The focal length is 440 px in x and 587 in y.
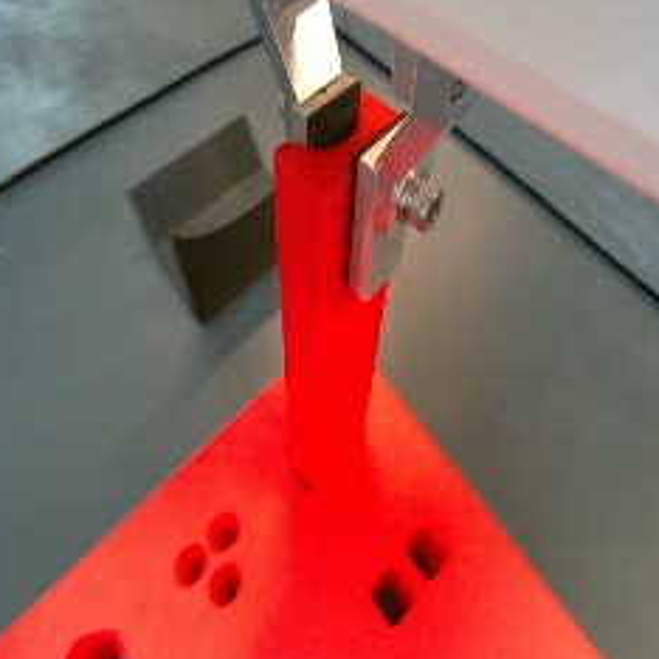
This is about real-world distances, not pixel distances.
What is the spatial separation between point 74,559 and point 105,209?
0.788 ft

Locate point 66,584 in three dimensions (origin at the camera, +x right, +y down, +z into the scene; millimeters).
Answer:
(-133, 96, 216)

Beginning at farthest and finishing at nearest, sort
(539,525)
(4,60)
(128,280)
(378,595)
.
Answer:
(4,60)
(128,280)
(539,525)
(378,595)

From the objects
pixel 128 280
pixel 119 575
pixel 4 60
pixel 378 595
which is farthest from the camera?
pixel 4 60

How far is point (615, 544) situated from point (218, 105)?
0.453m

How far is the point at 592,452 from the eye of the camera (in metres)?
0.297

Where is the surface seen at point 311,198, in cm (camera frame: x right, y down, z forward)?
(-0.5, -2.7, 12.0)

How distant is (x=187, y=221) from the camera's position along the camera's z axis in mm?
388

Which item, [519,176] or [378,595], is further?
[519,176]

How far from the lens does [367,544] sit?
0.224m

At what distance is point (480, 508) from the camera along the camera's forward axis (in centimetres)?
23.1

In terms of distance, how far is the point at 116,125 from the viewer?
1.515 feet

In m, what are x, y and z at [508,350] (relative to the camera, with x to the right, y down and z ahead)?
(0.133, 0.012, 0.332)

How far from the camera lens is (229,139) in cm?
39.7

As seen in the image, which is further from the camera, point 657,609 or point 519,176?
point 519,176

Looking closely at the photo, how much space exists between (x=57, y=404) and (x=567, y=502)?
355mm

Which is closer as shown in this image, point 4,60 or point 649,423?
point 649,423

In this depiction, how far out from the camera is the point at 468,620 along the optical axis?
20.8cm

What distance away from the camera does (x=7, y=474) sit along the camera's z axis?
293mm

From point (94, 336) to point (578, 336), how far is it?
0.374 meters

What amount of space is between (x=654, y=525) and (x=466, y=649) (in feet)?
0.518

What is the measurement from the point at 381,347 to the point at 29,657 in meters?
0.248

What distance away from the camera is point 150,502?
23.4 centimetres
